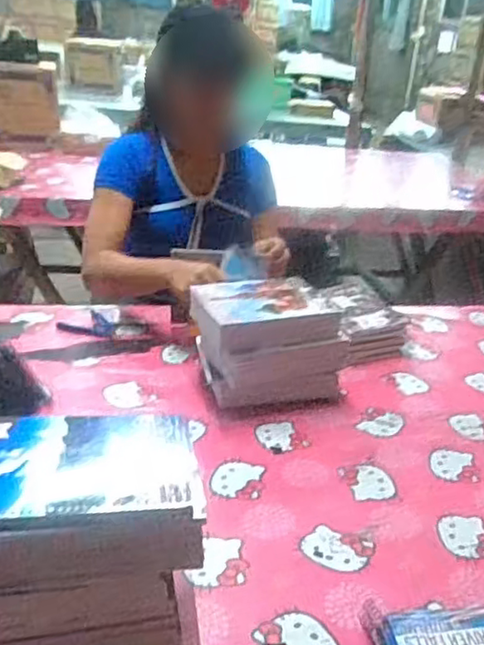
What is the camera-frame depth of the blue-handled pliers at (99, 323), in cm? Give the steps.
Opposite edges: (58, 321), (153, 334)
True size across the view ≈ 18.0 cm
Apparent size = √((153 − 58)² + (334 − 321)²) = 96 px
Focal length ≈ 640 px
Depth = focal length × true size ÷ apparent size = 640 × 18.0 ÷ 96 = 120.0 cm
